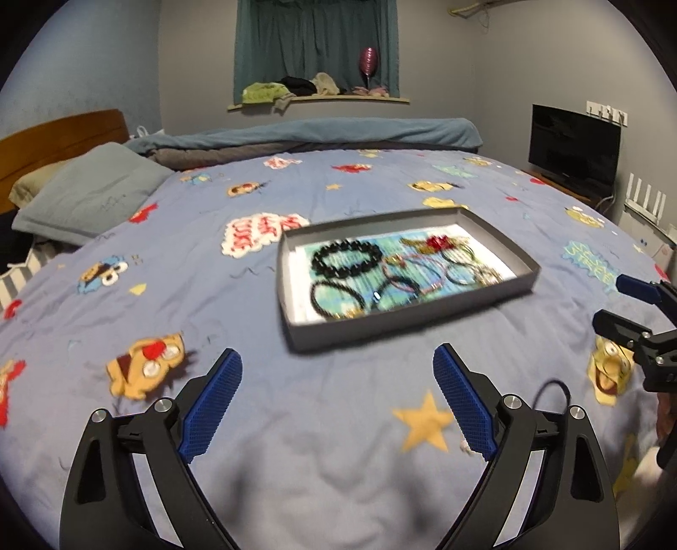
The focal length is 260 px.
Operator: Under 300 mm from the camera, point 475,313?
Robot: Yes
Operator: Under 200 mm from the camera, point 254,492?
Robot: Yes
Operator: Under 1000 mm from the camera, point 425,196?
Robot: Yes
Operator: Under 300 mm from the camera, point 361,403?
Robot: Yes
Operator: Under 200 mm from the camera, point 337,290?
Robot: No
Operator: Under 1000 mm from the camera, point 224,202?
Robot: Yes
